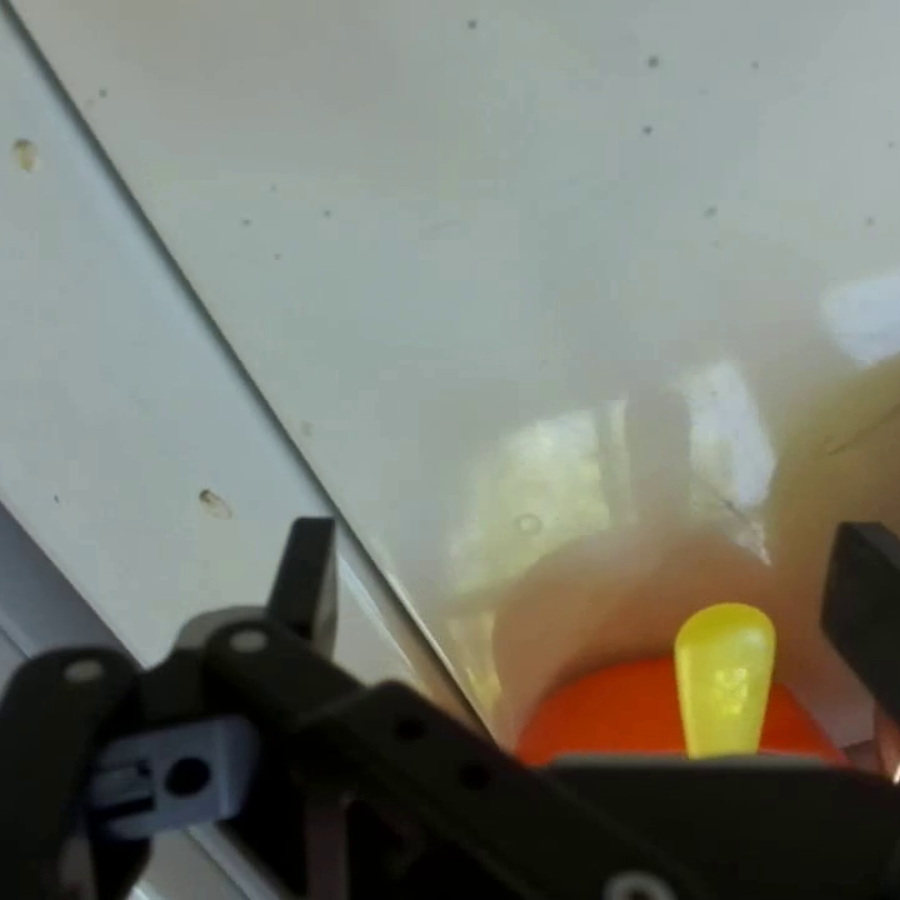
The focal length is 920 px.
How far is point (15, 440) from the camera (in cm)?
25.9
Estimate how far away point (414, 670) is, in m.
0.298
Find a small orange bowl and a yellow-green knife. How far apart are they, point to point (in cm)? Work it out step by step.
Small orange bowl: pixel (550, 713), depth ≈ 28.2 cm
Yellow-green knife: pixel (725, 668), depth ≈ 21.1 cm
Difference in the image plane ≈ 4.2 cm
Depth difference = 28.2 - 21.1 = 7.1 cm
Straight-line distance = √(difference in the image plane² + depth difference²) = √(4.2² + 7.1²) = 8.2 cm
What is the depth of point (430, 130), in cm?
21.1
